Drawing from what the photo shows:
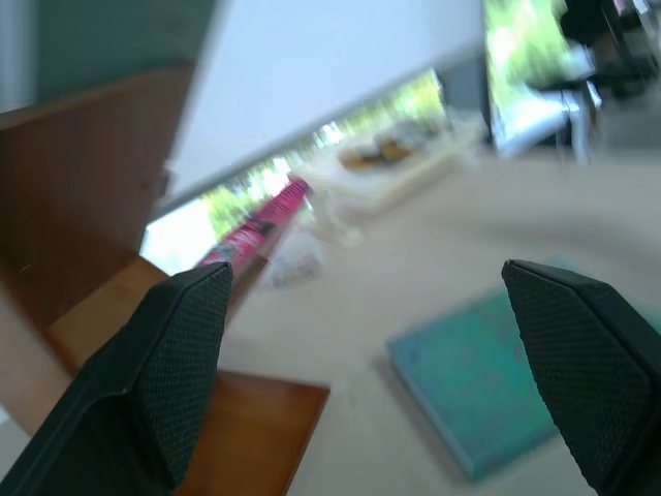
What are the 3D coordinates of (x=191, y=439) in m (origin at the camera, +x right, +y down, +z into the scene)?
(-0.026, 0.035, 0.075)

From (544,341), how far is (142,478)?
0.081 metres

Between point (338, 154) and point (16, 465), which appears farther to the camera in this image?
point (338, 154)

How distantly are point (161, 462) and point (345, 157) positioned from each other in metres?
0.831

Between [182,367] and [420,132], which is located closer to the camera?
[182,367]

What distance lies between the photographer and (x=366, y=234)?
2.419 ft

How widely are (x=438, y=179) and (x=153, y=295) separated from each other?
0.819m

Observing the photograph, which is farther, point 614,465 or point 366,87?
point 366,87

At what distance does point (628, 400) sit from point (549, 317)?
0.078ft

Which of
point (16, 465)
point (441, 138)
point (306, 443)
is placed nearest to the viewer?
point (16, 465)

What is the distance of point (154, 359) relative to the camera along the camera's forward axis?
0.063 meters

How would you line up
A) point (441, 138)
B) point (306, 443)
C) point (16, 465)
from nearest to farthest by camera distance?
point (16, 465), point (306, 443), point (441, 138)

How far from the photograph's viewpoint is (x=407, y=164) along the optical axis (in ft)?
2.572

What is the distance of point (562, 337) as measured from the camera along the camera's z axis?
0.079 meters

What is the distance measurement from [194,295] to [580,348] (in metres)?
0.073

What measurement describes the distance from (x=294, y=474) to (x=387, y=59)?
88.3cm

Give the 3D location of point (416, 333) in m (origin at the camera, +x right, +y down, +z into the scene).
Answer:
(0.097, 0.093, 0.457)

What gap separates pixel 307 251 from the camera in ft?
2.424

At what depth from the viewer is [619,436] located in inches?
2.51

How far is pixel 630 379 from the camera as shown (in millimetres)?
61

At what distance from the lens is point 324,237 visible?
767 mm

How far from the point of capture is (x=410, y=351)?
1.436 feet

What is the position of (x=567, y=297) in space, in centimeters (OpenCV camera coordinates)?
(4.5, 0.9, 7.7)
